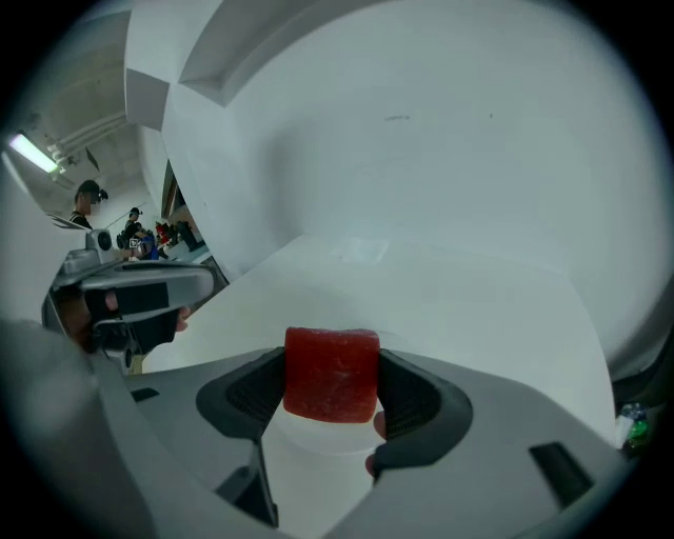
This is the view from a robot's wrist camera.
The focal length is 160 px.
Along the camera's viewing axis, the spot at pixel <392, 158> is 26.4cm out.
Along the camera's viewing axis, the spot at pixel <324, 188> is 38.7cm out.
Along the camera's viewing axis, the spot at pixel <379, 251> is 35.6cm out.
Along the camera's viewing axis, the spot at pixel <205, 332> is 25.1cm out.
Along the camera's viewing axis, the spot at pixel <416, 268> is 28.7cm out.
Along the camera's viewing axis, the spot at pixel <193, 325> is 26.6cm out.
